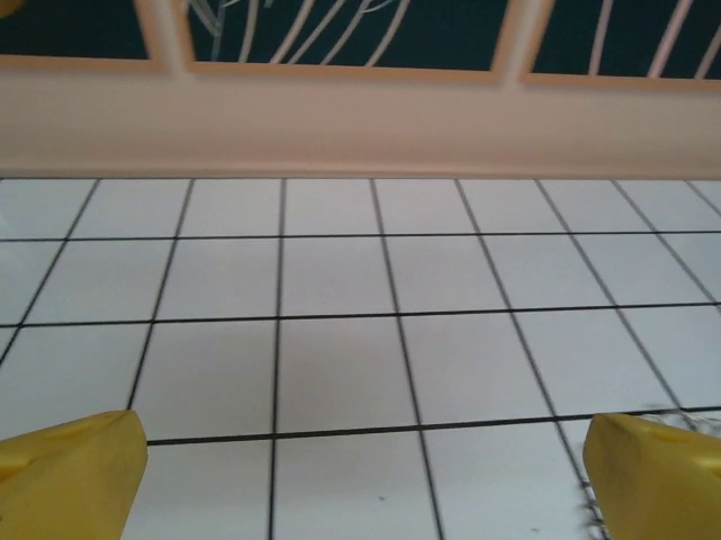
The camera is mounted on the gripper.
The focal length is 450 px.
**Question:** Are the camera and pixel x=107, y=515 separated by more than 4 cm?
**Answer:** Yep

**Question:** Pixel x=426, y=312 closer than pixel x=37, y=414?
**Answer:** Nope

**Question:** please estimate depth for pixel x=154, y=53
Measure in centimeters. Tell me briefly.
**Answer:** About 43.8 cm from the camera.

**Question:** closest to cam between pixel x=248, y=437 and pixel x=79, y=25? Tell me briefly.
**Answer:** Going with pixel x=248, y=437.

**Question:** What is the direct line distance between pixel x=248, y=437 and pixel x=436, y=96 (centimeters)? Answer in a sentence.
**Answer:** That's roughly 39.4 cm.

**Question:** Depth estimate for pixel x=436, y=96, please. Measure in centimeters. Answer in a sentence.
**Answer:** The camera is 48.9 cm from pixel x=436, y=96.

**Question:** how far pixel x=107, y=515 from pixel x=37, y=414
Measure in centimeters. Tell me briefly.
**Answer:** Approximately 27.8 cm.

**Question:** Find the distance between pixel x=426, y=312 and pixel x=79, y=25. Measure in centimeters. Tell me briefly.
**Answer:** approx 41.9 cm

